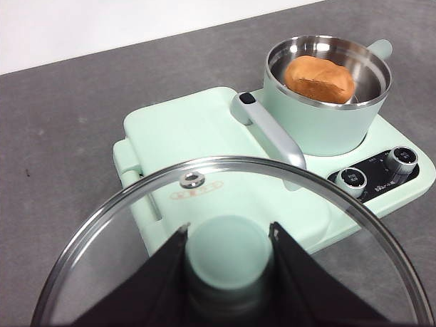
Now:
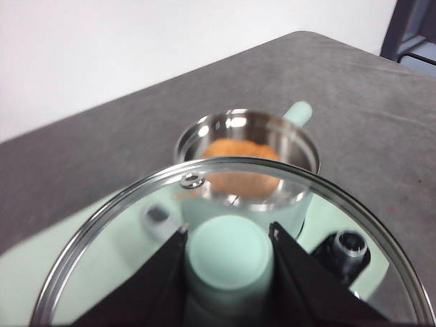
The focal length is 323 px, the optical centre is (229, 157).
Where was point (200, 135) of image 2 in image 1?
[290, 50]
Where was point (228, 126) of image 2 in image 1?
[313, 49]
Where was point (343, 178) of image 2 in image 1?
[408, 120]
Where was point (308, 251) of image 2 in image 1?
[363, 160]
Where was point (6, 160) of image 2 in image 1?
[122, 62]
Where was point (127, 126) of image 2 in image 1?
[218, 50]
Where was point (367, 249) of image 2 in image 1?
[416, 165]
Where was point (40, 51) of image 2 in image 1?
out of view
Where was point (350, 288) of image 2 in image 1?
[393, 190]
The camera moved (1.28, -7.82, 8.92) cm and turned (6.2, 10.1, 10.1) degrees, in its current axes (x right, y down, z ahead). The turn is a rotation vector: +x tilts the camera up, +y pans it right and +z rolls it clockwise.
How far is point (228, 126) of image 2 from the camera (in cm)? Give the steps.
In image 1: (313, 49)
Lens distortion: small
Corrected for the turn = (313, 49) rotated by (-6.2, -10.1, -10.1) degrees = (237, 81)
Disparity in y = 81 − 126 = -45 px
Pixels from centre = 81 − 157 = -76 px
Depth = (focal length × move down − pixels from centre × move ahead) / disparity = (323 × (-7.82) − (-76) × 8.92) / (-45) = (-2525.86 − (-677.92)) / (-45) = -1847.94 / (-45) = 41.1 cm
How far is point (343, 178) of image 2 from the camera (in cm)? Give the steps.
In image 1: (408, 120)
Lens distortion: small
Corrected for the turn = (408, 120) rotated by (-6.2, -10.1, -10.1) degrees = (333, 133)
Disparity in y = 133 − 178 = -45 px
Pixels from centre = 133 − 157 = -24 px
Depth = (focal length × move down − pixels from centre × move ahead) / disparity = (323 × (-7.82) − (-24) × 8.92) / (-45) = (-2525.86 − (-214.08)) / (-45) = -2311.78 / (-45) = 51.4 cm
